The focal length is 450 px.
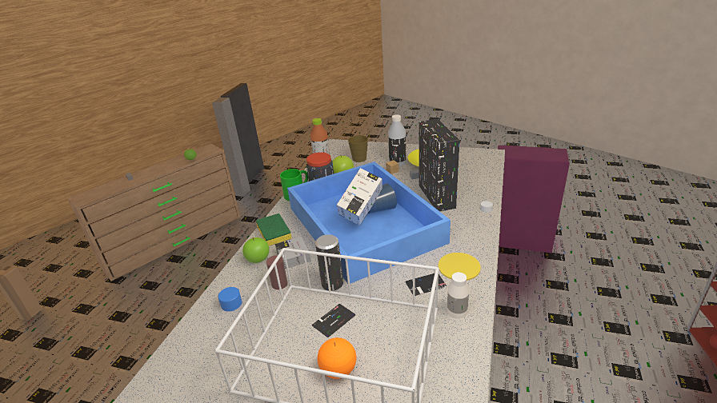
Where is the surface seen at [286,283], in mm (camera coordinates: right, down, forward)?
(-174, 200, 1099)

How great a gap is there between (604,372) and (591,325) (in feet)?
0.823

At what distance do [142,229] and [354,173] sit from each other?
1.687 meters

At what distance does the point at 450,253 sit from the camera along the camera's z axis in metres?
1.152

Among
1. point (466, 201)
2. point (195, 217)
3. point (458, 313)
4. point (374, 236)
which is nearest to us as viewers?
point (458, 313)

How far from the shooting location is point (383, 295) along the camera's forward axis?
1048 mm

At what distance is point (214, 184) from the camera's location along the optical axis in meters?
2.801

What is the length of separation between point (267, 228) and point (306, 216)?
120mm

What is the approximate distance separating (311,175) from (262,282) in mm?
536

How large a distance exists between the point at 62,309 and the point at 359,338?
2156mm

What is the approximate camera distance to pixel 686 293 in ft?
7.134

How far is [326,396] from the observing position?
0.771 m

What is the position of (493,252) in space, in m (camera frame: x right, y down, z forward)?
(0.344, 0.130, 1.152)

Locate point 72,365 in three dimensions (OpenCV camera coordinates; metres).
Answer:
(-1.313, 0.751, 2.072)

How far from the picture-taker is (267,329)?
978mm

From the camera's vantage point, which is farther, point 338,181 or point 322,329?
point 338,181

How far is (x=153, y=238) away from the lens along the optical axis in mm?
2639

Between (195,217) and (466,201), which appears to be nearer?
(466,201)

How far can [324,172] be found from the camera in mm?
1395

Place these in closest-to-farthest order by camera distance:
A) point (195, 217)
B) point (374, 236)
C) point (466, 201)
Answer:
point (374, 236) < point (466, 201) < point (195, 217)

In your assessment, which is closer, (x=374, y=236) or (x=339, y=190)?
(x=374, y=236)

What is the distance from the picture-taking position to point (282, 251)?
101.9cm

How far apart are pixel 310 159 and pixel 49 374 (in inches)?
65.73
